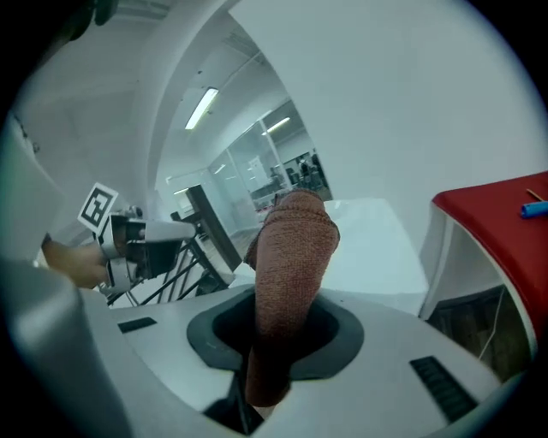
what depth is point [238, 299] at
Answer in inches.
It's roughly 2.9 in from the lens.
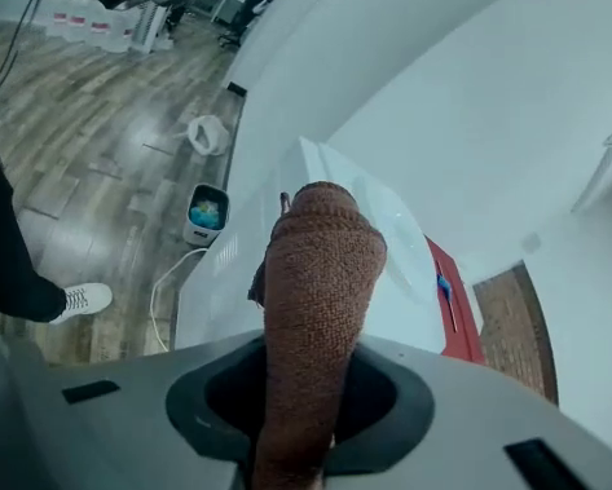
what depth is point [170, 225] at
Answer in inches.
It's roughly 32.5 in from the lens.
